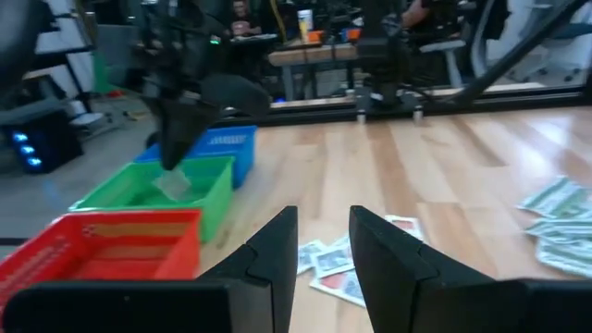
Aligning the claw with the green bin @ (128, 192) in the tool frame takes 23 cm left and 11 cm down.
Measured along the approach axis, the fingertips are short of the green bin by 26 cm.
